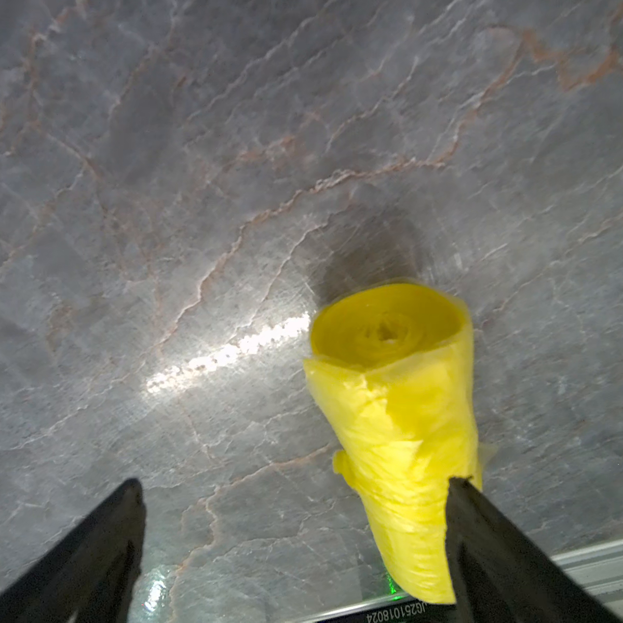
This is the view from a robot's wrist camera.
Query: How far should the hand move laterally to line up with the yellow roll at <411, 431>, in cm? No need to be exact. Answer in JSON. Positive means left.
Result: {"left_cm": -3}
